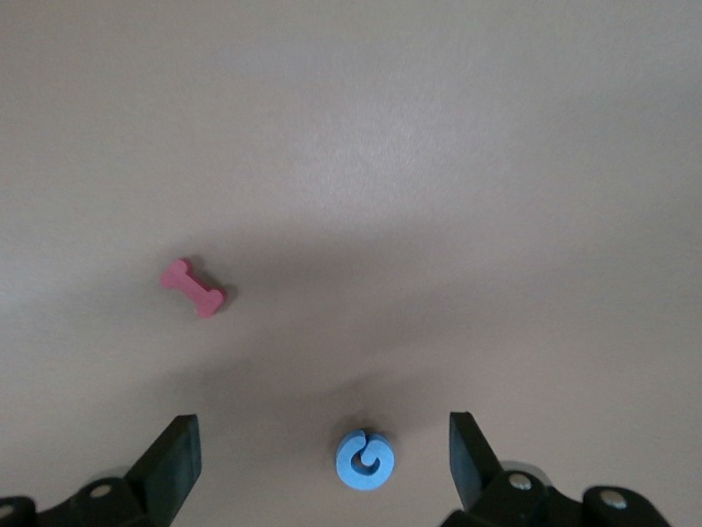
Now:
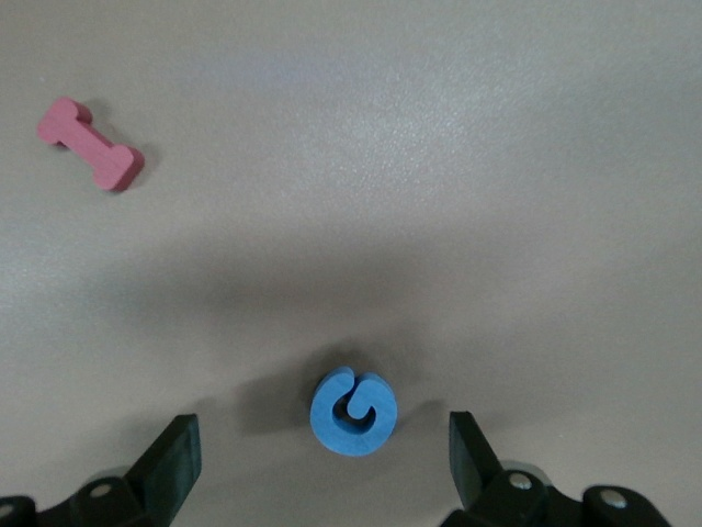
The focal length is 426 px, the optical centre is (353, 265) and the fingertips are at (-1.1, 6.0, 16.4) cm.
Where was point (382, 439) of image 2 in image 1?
[384, 478]
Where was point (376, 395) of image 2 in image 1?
[380, 450]
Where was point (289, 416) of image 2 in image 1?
[319, 463]
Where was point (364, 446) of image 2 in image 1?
[372, 483]
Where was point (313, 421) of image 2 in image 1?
[337, 467]
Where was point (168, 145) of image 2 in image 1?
[244, 283]
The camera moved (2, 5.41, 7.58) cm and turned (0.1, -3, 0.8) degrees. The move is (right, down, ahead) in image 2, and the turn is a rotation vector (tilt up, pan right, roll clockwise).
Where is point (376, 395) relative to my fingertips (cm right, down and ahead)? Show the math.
Same point in image 1: (380, 450)
Lens distortion: small
With the camera's turn undone = (380, 450) rotated by (-0.1, 3, -0.8) degrees = (405, 451)
Disparity in y = 451 − 395 = 56 px
Pixels from centre = 451 − 265 = 186 px
Depth = (focal length × move down − pixels from centre × move ahead) ÷ disparity = (426 × 5.41 − 186 × 7.58) ÷ 56 = (2304.66 − 1409.88) ÷ 56 = 894.78 ÷ 56 = 16.0 cm
Right of the camera = (x − centre x) × depth ÷ focal length = (376 − 353) × 16.0 ÷ 426 = 0.9 cm
Down from the camera = (y − centre y) × depth ÷ focal length = (395 − 265) × 16.0 ÷ 426 = 4.9 cm
Offset = (right, down, depth) − fingertips = (0.9, 4.9, 16.0) − (-1.1, 6.0, 16.4) = (2.0, -1.1, -0.4) cm
Between the fingers? maybe
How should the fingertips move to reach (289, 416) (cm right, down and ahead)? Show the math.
Same point in image 1: (319, 463)
Lens distortion: small
With the camera's turn undone = (319, 463) rotated by (-0.1, 3, -0.8) degrees = (344, 464)
Disparity in x = 344 − 289 = 55 px
Pixels from centre = 344 − 353 = -9 px
Depth = (focal length × move right − pixels from centre × move ahead) ÷ disparity = (426 × 2 − (-9) × 7.58) ÷ 55 = (852 − (-68.22)) ÷ 55 = 920.22 ÷ 55 = 16.7 cm
Right of the camera = (x − centre x) × depth ÷ focal length = (289 − 353) × 16.7 ÷ 426 = -2.5 cm
Down from the camera = (y − centre y) × depth ÷ focal length = (416 − 265) × 16.7 ÷ 426 = 5.9 cm
Offset = (right, down, depth) − fingertips = (-2.5, 5.9, 16.7) − (-1.1, 6.0, 16.4) = (-1.4, -0.1, 0.3) cm
Between the fingers? yes
